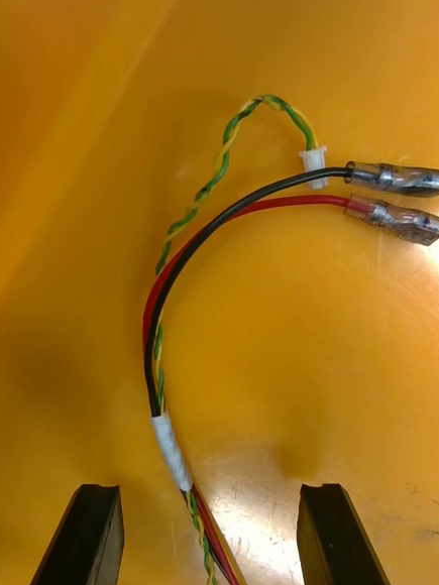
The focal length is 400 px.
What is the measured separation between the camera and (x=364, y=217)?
0.091m

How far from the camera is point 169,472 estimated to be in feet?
0.353

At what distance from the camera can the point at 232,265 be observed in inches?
3.73

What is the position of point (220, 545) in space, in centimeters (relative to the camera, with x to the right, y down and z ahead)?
(0.0, 7.4, 11.3)

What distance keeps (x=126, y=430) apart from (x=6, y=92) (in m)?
0.084

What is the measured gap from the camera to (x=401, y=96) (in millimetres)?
88

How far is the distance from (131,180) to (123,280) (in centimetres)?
2.3

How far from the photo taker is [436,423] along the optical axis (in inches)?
4.23

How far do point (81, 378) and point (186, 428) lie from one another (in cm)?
3.0

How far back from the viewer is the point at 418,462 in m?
0.110

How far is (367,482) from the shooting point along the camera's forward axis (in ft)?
0.365

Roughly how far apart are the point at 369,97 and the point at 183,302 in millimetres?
62

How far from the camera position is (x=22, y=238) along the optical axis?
9.2 cm

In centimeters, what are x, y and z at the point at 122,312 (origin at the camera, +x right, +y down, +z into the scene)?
(-2.4, 0.5, 9.6)

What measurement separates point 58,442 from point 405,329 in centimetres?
9.5

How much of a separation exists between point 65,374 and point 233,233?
5.5 cm

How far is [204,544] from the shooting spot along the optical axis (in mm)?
111

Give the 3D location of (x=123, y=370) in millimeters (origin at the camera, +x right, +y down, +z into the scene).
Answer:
(-24, 20, 100)
